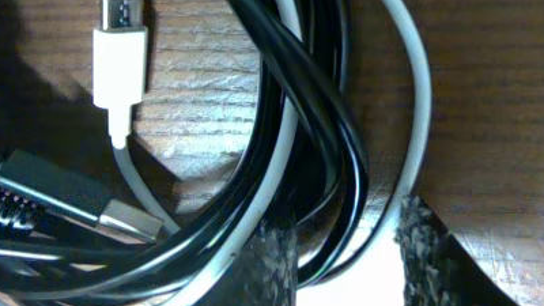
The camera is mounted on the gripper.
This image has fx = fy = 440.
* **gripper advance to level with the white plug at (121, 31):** 1.6cm
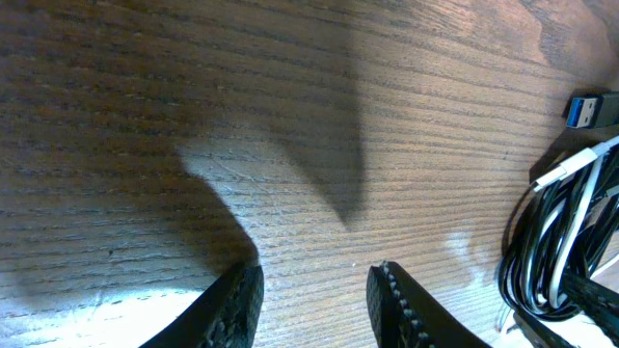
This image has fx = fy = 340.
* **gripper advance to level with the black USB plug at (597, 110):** 6.9cm
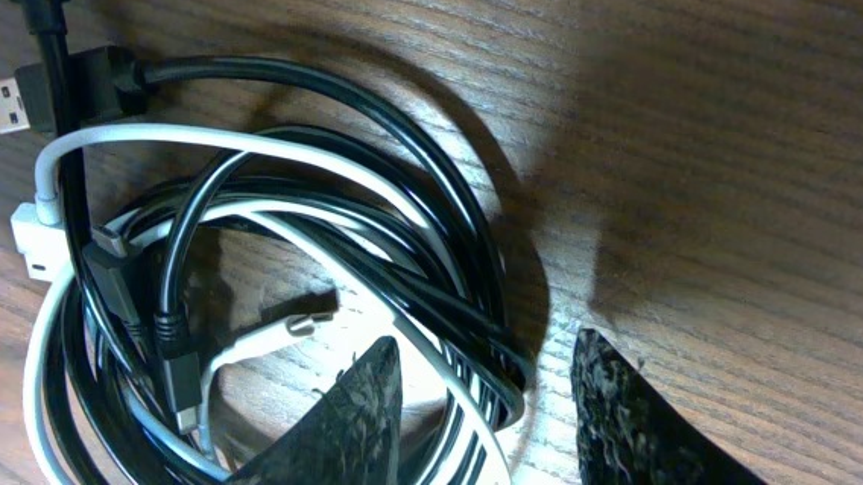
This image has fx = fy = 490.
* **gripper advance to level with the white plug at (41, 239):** 2.4cm
